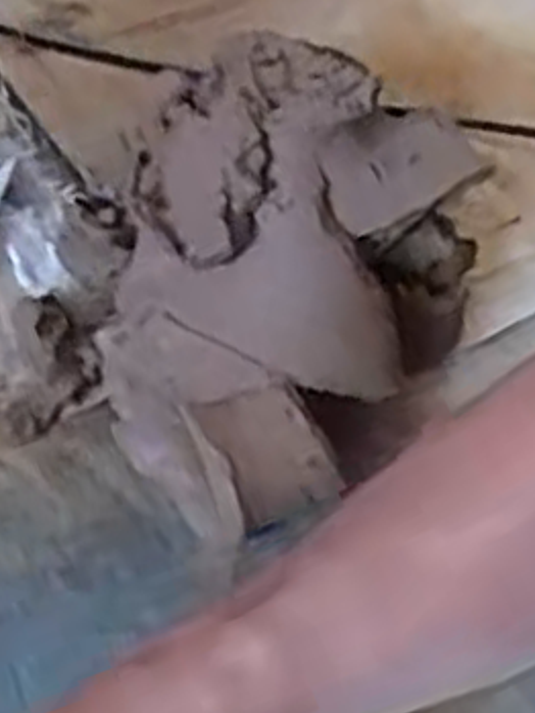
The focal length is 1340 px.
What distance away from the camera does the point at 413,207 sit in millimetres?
605

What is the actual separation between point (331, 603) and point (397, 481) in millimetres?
42

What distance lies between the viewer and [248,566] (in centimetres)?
57.8

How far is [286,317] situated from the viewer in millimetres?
589

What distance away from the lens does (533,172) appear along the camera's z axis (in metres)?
0.789

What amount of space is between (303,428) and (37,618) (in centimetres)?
13.5

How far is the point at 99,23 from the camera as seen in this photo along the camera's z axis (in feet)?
2.834

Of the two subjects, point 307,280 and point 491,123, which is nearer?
point 307,280

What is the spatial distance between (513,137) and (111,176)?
0.252 m

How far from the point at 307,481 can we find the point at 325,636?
0.205 meters

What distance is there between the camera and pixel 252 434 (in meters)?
0.582

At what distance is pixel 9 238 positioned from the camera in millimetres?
686

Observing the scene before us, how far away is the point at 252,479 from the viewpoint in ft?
1.903

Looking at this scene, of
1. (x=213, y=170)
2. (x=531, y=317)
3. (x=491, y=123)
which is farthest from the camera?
(x=491, y=123)

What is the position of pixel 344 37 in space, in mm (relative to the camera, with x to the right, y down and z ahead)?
(50, -209, 868)

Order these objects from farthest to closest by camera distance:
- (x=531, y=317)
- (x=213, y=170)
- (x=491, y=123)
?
(x=491, y=123)
(x=531, y=317)
(x=213, y=170)

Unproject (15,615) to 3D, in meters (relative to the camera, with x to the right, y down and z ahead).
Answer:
(-0.103, 0.106, 0.555)

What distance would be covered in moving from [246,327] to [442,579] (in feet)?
0.743

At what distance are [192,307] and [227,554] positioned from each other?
0.352 feet

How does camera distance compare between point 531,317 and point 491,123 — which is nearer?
point 531,317

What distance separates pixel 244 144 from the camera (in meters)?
0.576

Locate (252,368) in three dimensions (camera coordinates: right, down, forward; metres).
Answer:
(-0.007, 0.005, 0.585)
